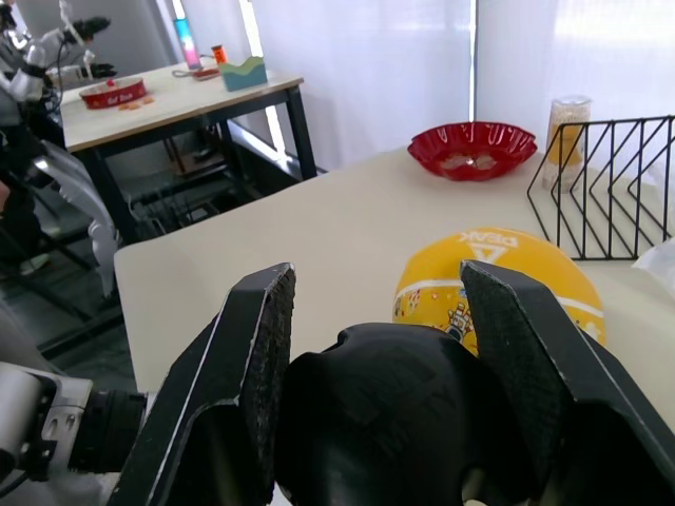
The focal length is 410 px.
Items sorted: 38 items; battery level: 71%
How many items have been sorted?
38 items have been sorted.

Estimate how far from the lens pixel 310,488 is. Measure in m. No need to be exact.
0.06

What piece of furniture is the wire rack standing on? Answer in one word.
Table

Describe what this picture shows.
A gripper's dark jaws are in front of a pale table with a yellow rounded object, a red dish, a black wire rack and a clear container, with another table and robotic equipment in the background.

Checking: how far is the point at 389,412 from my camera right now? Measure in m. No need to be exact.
0.07

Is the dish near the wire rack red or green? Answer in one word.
Red

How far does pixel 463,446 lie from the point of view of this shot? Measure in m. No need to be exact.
0.06

